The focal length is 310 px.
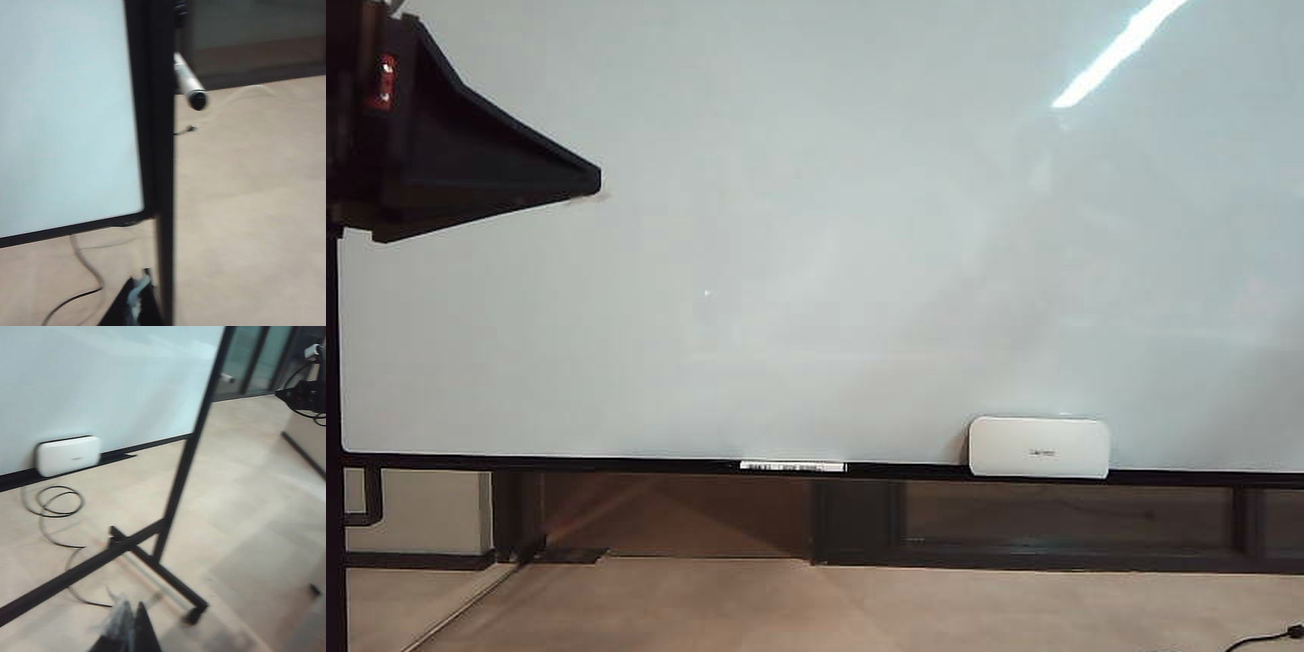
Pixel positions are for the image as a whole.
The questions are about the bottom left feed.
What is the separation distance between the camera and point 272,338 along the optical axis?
429.7 cm

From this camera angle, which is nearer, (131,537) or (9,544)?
(131,537)

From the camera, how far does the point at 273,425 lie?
386.9 centimetres

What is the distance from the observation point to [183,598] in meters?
1.262

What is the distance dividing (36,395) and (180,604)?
0.997m

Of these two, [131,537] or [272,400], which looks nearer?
[131,537]

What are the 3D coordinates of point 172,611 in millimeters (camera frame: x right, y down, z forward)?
(35, 474, 1193)

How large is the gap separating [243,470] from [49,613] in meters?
1.861

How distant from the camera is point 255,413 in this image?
4202 mm

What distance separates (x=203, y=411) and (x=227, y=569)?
2.789ft

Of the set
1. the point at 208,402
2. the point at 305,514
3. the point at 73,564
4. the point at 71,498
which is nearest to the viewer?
the point at 208,402

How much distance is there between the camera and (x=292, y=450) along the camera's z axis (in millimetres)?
3218

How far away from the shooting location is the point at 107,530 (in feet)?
4.917

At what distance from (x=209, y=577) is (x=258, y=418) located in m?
3.080

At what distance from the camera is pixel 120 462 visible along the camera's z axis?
212.1cm

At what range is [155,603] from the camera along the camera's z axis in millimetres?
1209

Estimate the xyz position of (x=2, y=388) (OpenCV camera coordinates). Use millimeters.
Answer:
(-230, -144, 444)

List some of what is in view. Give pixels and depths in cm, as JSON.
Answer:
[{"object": "eraser", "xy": [67, 455], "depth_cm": 56.0}, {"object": "small caster", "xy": [193, 616], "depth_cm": 115.7}]
